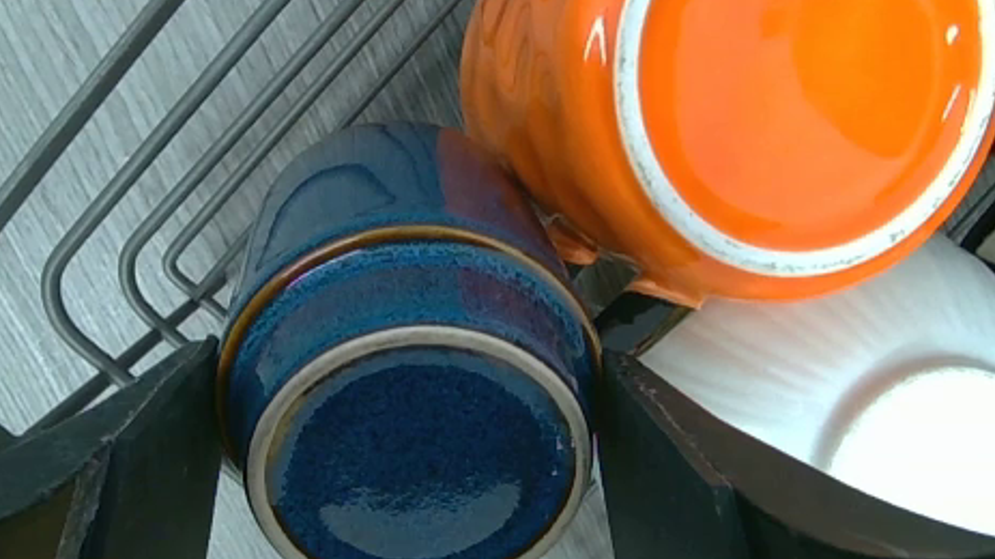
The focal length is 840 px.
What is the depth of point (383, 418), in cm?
11.9
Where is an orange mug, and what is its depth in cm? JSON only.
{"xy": [751, 31], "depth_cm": 13.5}
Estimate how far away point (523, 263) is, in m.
0.128
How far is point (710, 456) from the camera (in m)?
0.093
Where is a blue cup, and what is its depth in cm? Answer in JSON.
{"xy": [417, 446], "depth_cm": 12.1}
